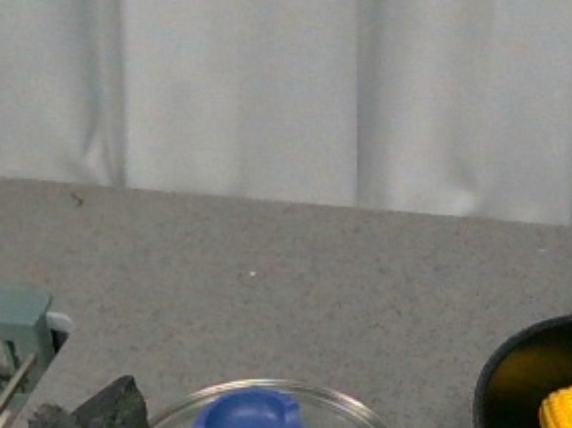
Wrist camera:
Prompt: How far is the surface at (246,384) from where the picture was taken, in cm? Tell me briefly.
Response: The surface at (246,384) is at a depth of 51.9 cm.

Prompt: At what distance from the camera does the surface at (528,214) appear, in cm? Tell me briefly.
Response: The range from the camera to the surface at (528,214) is 68.3 cm.

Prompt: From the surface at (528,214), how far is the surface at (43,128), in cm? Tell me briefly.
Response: The distance of the surface at (528,214) from the surface at (43,128) is about 42.4 cm.

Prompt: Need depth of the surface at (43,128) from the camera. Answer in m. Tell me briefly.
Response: The depth of the surface at (43,128) is 0.735 m.

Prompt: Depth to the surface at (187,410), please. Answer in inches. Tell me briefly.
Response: Along the camera's viewing axis, the surface at (187,410) is 19.7 in out.

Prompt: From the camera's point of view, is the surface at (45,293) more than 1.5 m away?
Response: No.

